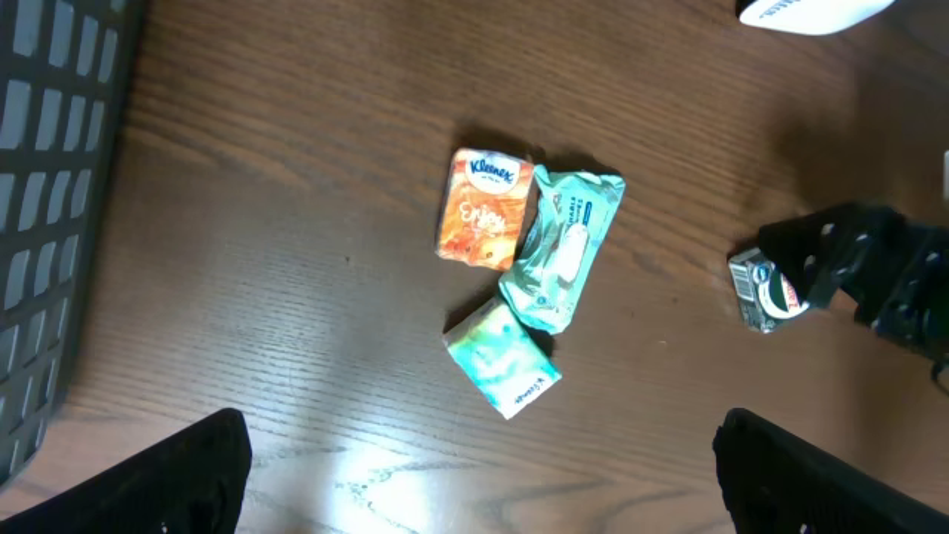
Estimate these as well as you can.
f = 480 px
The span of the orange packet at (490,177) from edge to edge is 5.2 cm.
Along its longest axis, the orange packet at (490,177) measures 7.4 cm.
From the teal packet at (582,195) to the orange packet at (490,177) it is 6.4 cm.
